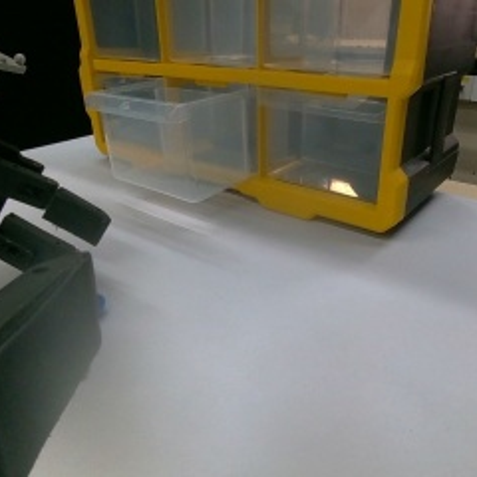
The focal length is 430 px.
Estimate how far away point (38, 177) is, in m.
0.264
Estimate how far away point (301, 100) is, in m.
0.339
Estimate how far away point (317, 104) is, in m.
0.331
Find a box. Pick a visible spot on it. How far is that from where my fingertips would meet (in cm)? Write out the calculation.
Where the fingertips would meet: pixel (299, 263), depth ≈ 11.2 cm
Box: pixel (177, 128), depth ≈ 32.4 cm
Ahead = object depth - fingertip depth = 32.4 - 11.2 = 21.2 cm
Right of the fingertips ≈ -7.5 cm
Down from the fingertips ≈ -8.9 cm
Distance = √(ahead² + right² + down²) = √(21.2² + (-7.5)² + (-8.9)²) = 24.2 cm
